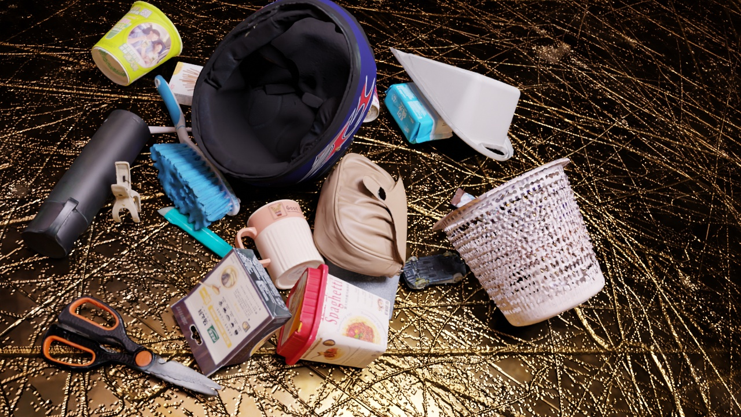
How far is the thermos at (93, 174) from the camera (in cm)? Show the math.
Opposite edges: (136, 114), (38, 252)
Physical span across the line of sight ≈ 24.5 cm
Apparent span = √((136 - 38)² + (252 - 114)²) = 169 px
Focal length ≈ 530 px
Depth = focal length × physical span / apparent span = 530 × 24.5 / 169 = 76.8 cm
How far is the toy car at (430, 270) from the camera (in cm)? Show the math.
Opposite edges: (402, 275), (466, 266)
Physical span across the line of sight ≈ 10.2 cm
Apparent span = √((466 - 402)² + (275 - 266)²) = 65 px
Depth = focal length × physical span / apparent span = 530 × 10.2 / 65 = 83.2 cm
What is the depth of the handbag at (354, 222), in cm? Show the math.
Opposite edges: (360, 154), (360, 273)
Physical span across the line of sight ≈ 18.3 cm
Apparent span = 273 - 154 = 119 px
Depth = focal length × physical span / apparent span = 530 × 18.3 / 119 = 81.5 cm
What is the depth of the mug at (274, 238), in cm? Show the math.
Opposite edges: (255, 211), (303, 273)
Physical span across the line of sight ≈ 11.2 cm
Apparent span = √((303 - 255)² + (273 - 211)²) = 78 px
Depth = focal length × physical span / apparent span = 530 × 11.2 / 78 = 76.1 cm
